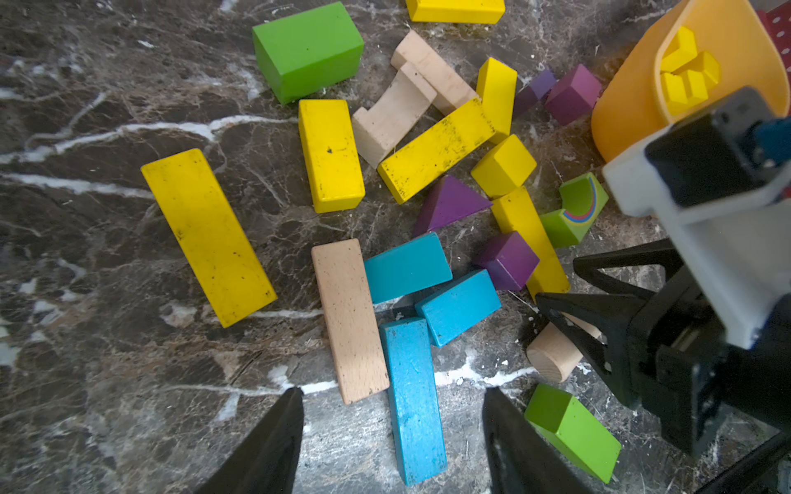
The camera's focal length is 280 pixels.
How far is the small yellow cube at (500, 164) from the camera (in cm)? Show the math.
Actual size: about 3.3 cm
Edge pixels: (490, 150), (518, 187)
Size in the image = sqrt((518 - 490)^2 + (187 - 150)^2) = 46 px
Distance from the camera = focal length * actual size / size in the image = 280 * 3.3 / 46 = 20.1 cm
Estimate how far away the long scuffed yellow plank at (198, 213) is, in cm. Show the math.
Actual size: about 8.9 cm
Edge pixels: (169, 157), (250, 313)
Size in the image = sqrt((250 - 169)^2 + (313 - 157)^2) = 176 px
Distance from the camera = focal length * actual size / size in the image = 280 * 8.9 / 176 = 14.2 cm
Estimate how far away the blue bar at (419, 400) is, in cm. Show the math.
Actual size: about 3.1 cm
Edge pixels: (390, 405), (437, 398)
Size in the image = sqrt((437 - 390)^2 + (405 - 398)^2) = 48 px
Distance from the camera = focal length * actual size / size in the image = 280 * 3.1 / 48 = 18.1 cm
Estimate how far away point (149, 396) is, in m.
0.144
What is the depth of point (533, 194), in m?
0.250
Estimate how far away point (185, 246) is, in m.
0.145
